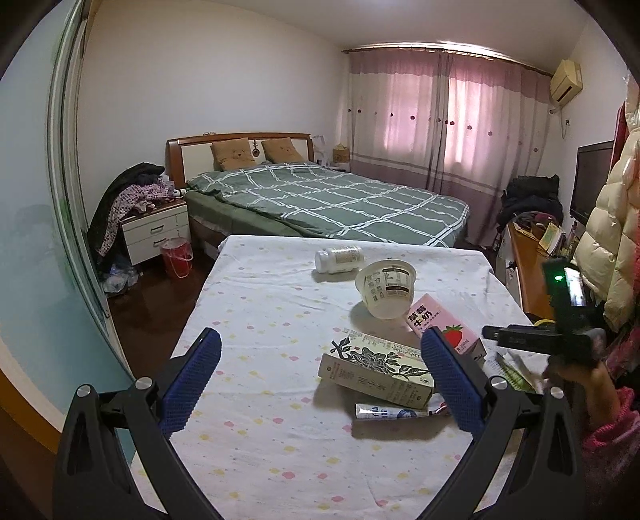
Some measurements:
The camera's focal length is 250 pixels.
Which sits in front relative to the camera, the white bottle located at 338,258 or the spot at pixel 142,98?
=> the white bottle located at 338,258
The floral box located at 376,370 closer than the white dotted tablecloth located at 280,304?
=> yep
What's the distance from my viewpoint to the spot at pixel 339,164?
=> 3.49 meters
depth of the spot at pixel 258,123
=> 2.39 meters
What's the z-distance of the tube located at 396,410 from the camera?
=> 0.20 meters
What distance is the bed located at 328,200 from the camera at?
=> 1.63 meters
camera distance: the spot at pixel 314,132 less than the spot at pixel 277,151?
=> nope
